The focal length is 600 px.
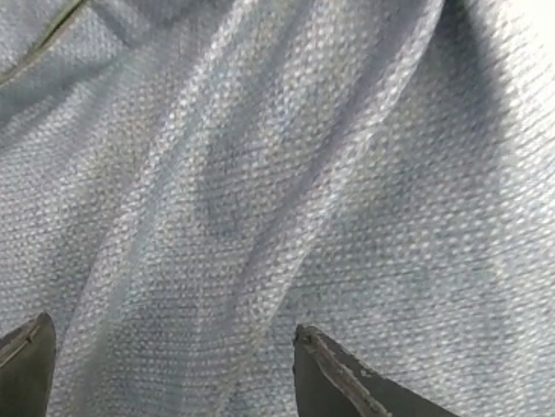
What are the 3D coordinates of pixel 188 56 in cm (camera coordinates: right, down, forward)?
(-2.8, -4.7, 18.9)

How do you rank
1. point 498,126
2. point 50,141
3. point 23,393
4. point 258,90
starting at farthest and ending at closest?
point 50,141
point 258,90
point 498,126
point 23,393

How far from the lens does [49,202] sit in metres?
0.19

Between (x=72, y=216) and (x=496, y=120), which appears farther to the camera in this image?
(x=72, y=216)

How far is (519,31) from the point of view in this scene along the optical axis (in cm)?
15.0

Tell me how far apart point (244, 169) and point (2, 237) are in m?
0.09

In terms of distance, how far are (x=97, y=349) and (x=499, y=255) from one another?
12.0cm

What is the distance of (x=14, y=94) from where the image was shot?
0.672ft

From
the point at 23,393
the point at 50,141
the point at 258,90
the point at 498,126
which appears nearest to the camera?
the point at 23,393

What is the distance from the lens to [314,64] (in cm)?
16.6

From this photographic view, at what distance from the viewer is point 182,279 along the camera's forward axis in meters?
0.18

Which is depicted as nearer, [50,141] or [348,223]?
[348,223]

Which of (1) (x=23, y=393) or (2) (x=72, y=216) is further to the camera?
(2) (x=72, y=216)

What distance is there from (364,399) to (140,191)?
0.10 m

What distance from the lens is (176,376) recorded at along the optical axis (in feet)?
0.58

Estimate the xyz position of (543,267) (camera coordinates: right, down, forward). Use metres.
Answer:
(0.067, 0.015, 0.159)

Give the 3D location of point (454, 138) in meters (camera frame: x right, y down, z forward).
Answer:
(0.043, -0.017, 0.156)

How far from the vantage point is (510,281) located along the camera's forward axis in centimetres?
15.9

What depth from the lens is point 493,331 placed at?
16.3 cm

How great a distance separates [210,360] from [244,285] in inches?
1.01

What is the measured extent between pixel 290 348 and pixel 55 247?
0.274 feet

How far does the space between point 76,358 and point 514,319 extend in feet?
0.42

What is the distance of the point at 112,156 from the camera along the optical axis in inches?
7.48
